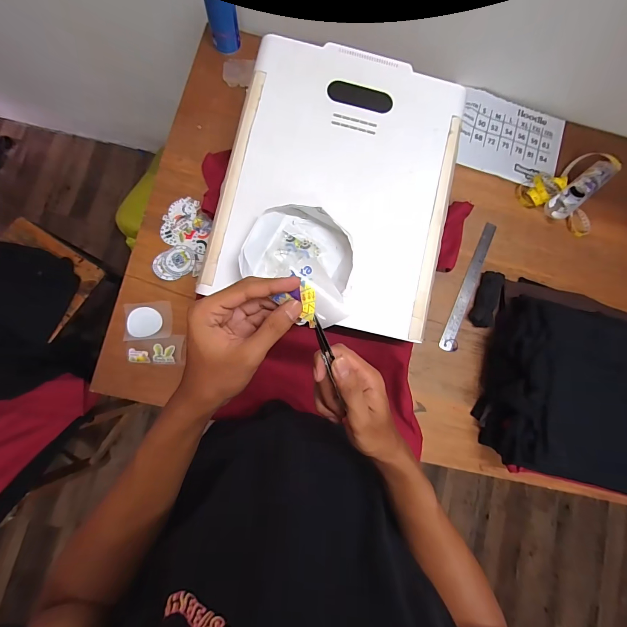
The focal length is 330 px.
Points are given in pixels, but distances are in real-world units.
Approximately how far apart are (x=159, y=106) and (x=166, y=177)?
1243mm

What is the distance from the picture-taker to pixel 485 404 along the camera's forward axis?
71.5 centimetres

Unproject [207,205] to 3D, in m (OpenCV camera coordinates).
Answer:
(-0.216, -0.221, 0.668)

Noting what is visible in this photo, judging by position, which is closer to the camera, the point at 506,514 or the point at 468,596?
the point at 468,596

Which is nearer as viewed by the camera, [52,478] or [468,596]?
[468,596]

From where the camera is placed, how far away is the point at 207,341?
28.3 cm

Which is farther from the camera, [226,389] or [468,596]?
[468,596]

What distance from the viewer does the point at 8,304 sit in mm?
916

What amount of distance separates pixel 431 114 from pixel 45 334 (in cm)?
114.1

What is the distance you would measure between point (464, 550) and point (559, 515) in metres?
1.64

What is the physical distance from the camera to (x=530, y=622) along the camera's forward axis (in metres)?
1.47

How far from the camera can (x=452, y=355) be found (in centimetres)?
73.9

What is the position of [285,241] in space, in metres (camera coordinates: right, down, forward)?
(-0.047, -0.123, 0.558)

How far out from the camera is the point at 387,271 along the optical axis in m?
0.59

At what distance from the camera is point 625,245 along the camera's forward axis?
798 millimetres

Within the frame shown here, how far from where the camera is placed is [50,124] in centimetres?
157.3

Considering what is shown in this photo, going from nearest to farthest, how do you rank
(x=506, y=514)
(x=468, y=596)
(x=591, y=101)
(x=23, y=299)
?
(x=468, y=596), (x=591, y=101), (x=23, y=299), (x=506, y=514)

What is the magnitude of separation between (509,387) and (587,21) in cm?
81.9

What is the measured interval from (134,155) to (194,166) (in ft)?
3.83

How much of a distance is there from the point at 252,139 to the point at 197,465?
1.735ft

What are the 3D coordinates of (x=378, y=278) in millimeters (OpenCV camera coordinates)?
(117, -63, 584)

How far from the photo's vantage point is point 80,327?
102.7 centimetres

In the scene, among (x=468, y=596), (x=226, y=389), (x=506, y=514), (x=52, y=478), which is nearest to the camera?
(x=226, y=389)
